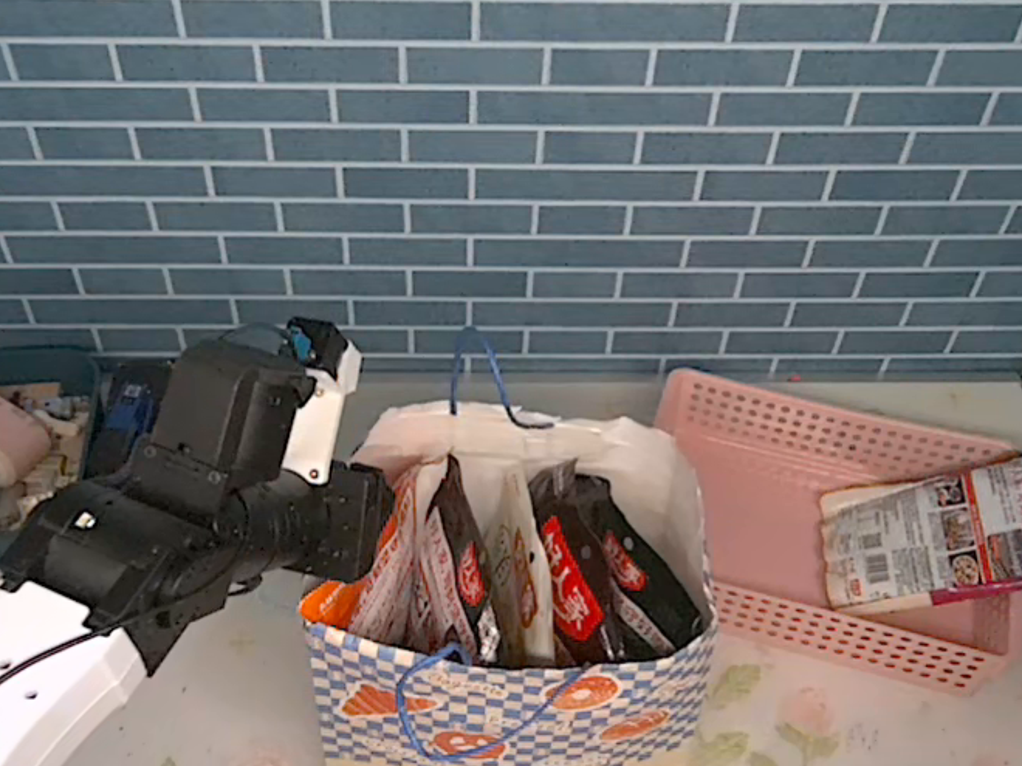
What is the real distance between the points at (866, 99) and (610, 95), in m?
0.23
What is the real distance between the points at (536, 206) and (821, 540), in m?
0.42
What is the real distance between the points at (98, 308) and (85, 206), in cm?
12.7
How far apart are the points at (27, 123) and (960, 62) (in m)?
0.83
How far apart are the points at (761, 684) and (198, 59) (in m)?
0.73
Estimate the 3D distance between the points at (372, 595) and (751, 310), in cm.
59.5
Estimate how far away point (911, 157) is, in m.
1.07
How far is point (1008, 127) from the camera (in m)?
1.04
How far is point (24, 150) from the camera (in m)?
1.06
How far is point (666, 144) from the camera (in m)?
1.05
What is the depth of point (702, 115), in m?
1.04
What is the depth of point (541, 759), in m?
0.81
